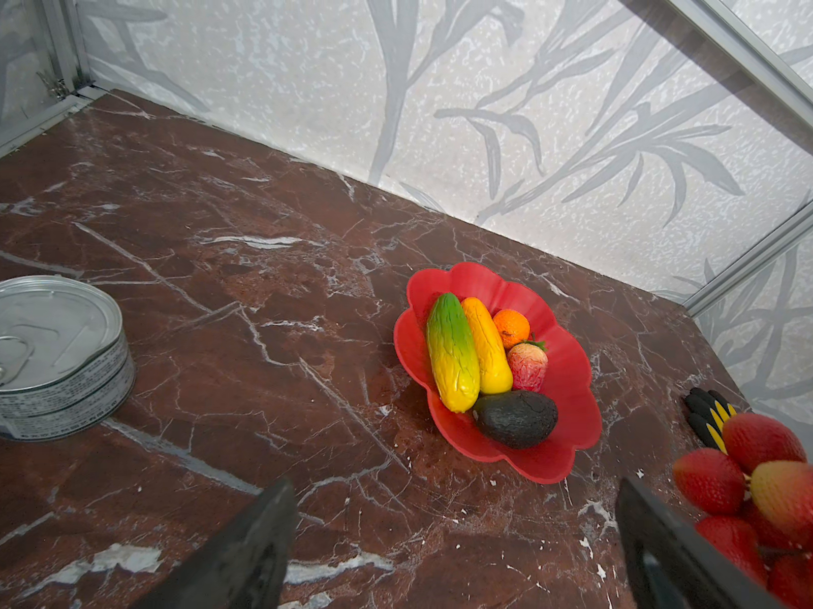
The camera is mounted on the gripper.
Q1. Work out how far the silver tin can is from the camera's viewpoint. Round it.
A1. Approximately 19 cm.

Q2. Relative to my gripper, is the shallow glossy red bowl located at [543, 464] on the left or the right?
A2. Right.

Q3. My fingers vs the silver tin can: how far apart, left to right? Round it.
A3. Left 22 cm.

